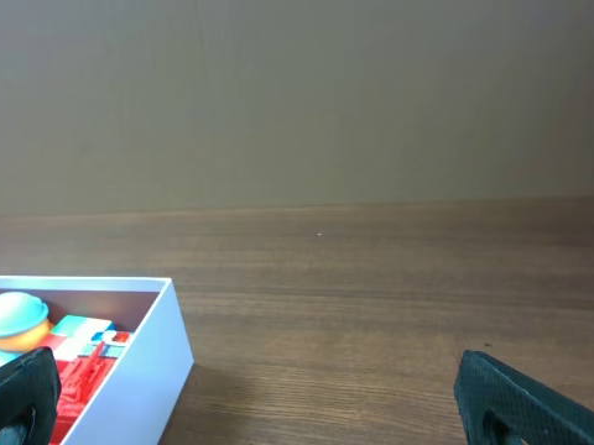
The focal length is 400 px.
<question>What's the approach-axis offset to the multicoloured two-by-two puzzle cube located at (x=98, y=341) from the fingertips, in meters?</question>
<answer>It's 0.154 meters.</answer>
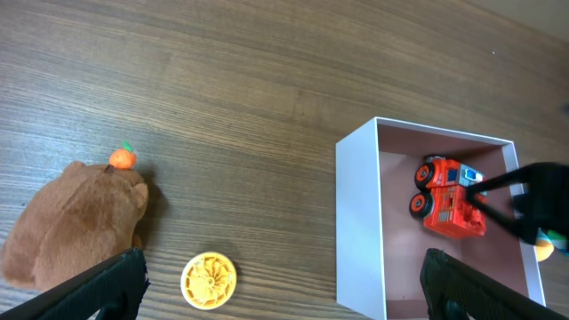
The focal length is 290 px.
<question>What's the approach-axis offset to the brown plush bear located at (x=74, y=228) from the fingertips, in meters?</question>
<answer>It's 0.089 meters.</answer>
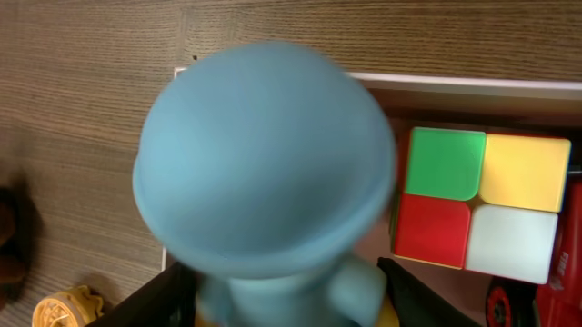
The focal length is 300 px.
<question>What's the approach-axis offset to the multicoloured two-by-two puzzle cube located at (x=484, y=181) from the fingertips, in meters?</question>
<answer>It's 0.021 meters.</answer>
